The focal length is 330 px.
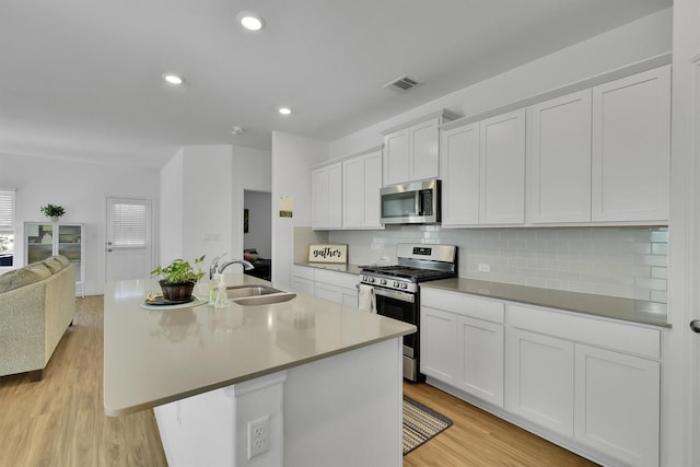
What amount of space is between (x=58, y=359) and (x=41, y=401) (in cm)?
102

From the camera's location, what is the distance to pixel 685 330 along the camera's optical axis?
4.71 feet

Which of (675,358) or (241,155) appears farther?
(241,155)

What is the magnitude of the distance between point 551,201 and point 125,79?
359 cm

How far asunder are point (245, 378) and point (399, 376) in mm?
755

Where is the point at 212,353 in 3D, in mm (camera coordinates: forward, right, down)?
(1106, -464, 407)

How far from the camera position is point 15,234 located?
18.5 ft

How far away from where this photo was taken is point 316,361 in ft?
3.85

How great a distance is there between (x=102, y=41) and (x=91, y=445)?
2660 millimetres

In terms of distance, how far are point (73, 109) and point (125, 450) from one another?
3.60 meters

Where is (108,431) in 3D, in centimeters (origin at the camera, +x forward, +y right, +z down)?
(209, -154, 126)

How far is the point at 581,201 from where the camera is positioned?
2.03 m

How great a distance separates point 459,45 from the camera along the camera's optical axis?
2344 millimetres

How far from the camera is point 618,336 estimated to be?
1.67 m

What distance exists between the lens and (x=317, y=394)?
120 cm

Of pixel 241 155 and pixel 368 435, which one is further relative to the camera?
pixel 241 155

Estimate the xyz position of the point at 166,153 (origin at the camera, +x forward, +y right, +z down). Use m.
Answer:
(5.61, -3.14, -1.37)

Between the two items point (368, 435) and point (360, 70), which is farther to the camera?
point (360, 70)

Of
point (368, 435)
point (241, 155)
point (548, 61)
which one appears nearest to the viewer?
point (368, 435)

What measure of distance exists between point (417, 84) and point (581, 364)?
8.07 feet

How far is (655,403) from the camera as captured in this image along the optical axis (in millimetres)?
1561

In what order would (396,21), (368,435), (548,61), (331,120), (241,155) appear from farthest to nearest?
(241,155), (331,120), (548,61), (396,21), (368,435)

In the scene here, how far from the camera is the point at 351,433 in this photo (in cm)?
129
